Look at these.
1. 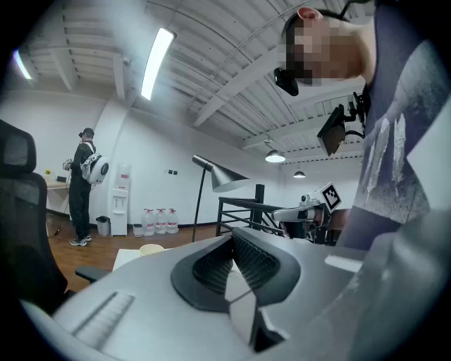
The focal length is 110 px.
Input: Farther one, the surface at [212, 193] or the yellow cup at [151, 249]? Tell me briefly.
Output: My answer is the surface at [212, 193].
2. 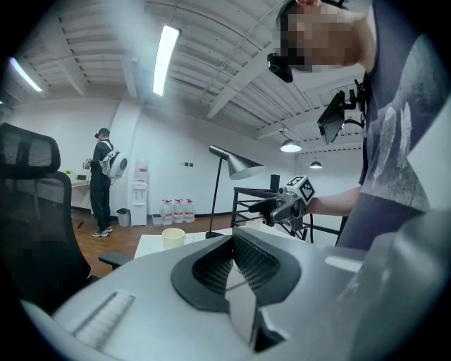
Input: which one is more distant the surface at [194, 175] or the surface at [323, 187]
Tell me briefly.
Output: The farther one is the surface at [323, 187].
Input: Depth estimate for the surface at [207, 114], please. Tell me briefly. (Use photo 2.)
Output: I'd say 2.52 m.
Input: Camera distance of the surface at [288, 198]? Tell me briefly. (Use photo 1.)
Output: About 4.54 m from the camera.
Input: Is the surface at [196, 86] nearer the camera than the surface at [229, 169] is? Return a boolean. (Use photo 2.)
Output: false
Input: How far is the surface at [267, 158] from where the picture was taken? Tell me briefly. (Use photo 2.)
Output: Estimated at 3.68 m.
